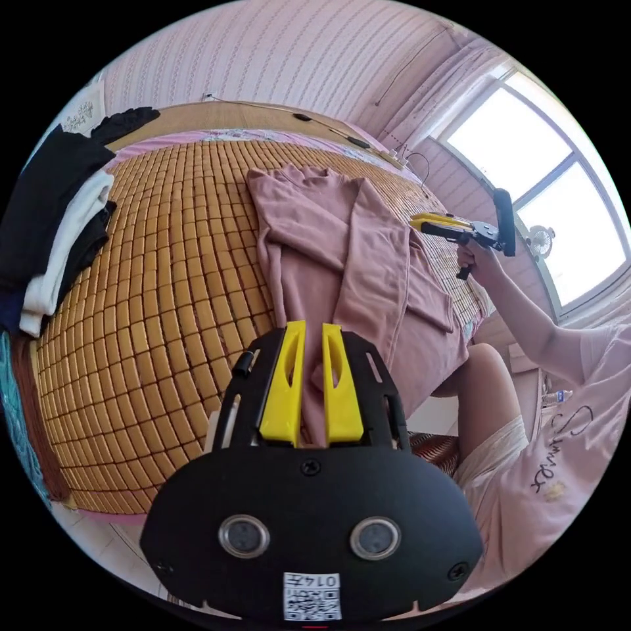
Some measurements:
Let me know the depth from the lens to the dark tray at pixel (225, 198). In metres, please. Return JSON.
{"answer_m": null}

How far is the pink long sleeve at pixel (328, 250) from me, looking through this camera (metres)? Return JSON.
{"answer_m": 0.350}

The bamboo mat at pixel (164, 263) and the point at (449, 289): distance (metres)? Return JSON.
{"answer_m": 0.795}

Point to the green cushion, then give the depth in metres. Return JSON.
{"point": null, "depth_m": null}

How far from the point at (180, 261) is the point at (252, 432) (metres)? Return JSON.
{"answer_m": 0.316}

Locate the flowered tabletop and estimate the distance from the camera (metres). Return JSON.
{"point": null, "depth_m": null}

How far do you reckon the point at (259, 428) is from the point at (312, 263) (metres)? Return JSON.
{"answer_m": 0.314}

